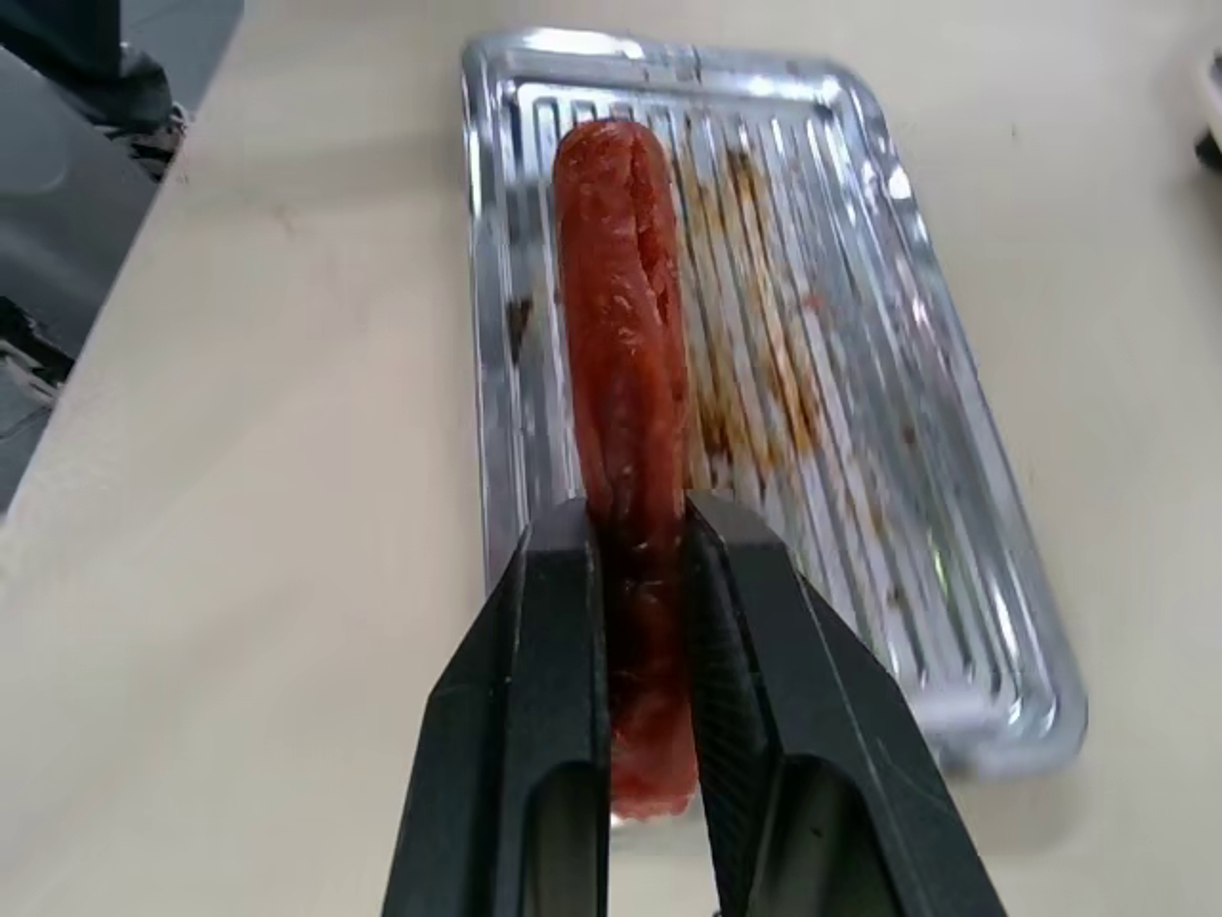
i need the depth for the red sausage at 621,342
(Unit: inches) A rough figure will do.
Estimated at 3 inches.
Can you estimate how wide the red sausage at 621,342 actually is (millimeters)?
Best guess: 12 millimeters.
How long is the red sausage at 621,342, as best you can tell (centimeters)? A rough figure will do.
My estimate is 9 centimeters.
